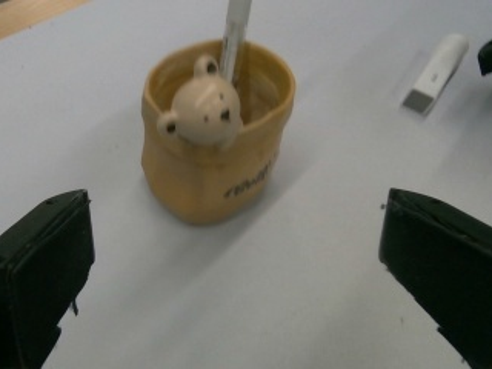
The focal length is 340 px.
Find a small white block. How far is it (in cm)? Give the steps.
Pixel: (435, 73)
Opposite edges: (426, 66), (448, 80)
Size in the image = sqrt((448 - 426)^2 + (80 - 66)^2) = 26 px
True size: about 2.0 cm
Distance from the camera = focal length * true size / size in the image = 340 * 2.0 / 26 = 26.2 cm
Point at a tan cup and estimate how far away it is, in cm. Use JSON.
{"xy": [217, 162], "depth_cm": 15.7}
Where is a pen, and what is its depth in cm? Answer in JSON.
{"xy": [236, 29], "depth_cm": 17.5}
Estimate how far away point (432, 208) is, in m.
0.077
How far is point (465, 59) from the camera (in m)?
0.309
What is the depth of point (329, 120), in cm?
26.1
